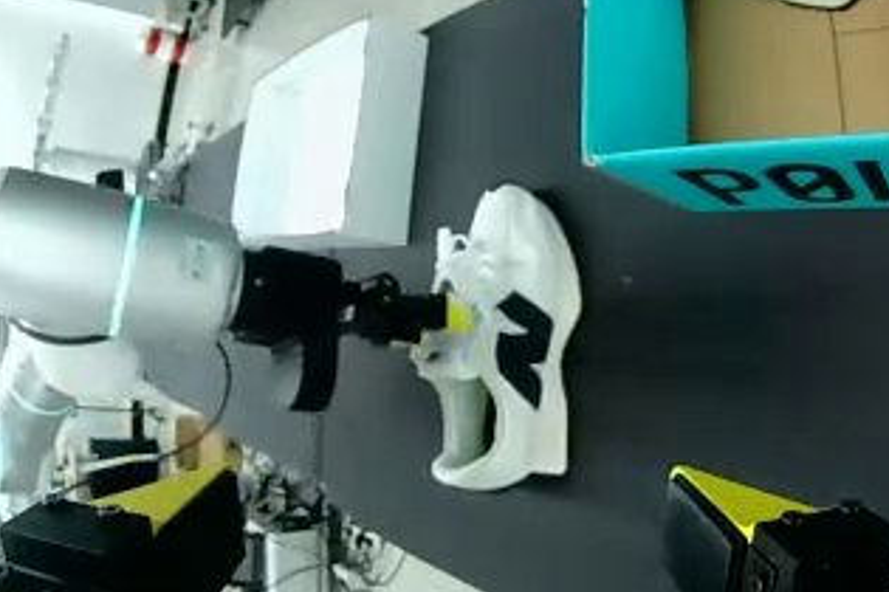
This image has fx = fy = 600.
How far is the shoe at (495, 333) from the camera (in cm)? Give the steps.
Real span ≈ 28.3 cm
Opposite edges: (482, 487), (509, 187)
Span in the image = sqrt((509 - 482)^2 + (487 - 187)^2) = 301 px
Distance = focal length * real span / span in the image = 600 * 28.3 / 301 = 56.4 cm
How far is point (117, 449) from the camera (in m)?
3.85
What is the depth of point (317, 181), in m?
0.94
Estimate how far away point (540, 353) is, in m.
0.53
